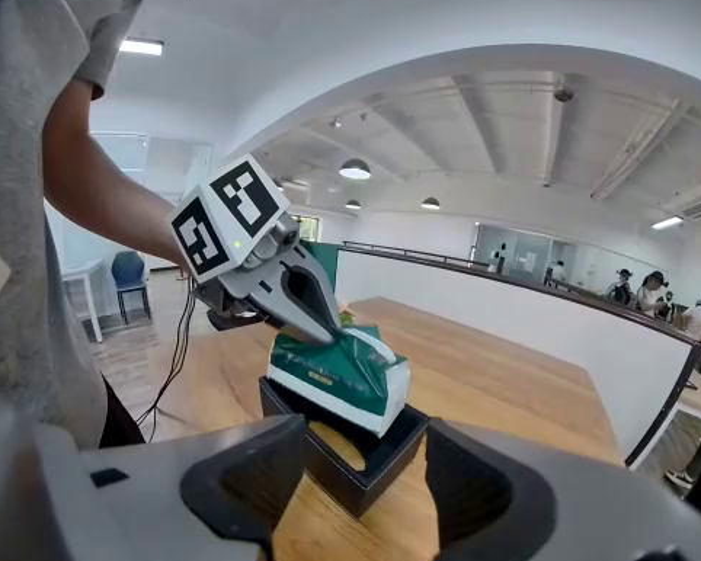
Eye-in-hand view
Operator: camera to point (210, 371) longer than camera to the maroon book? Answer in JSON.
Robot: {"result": null}
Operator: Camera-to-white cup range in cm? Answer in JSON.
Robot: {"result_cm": null}
Operator: What's the depth to the green pack in cm? Answer in JSON.
Robot: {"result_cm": 21.2}
Operator: How much distance separates the camera from point (354, 509) in cm? Answer in JSON.
Robot: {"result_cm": 16.3}
Operator: If you stretched a string from point (483, 183) straight to point (195, 162), how long would it be in cm? Answer in JSON.
Robot: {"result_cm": 635.6}
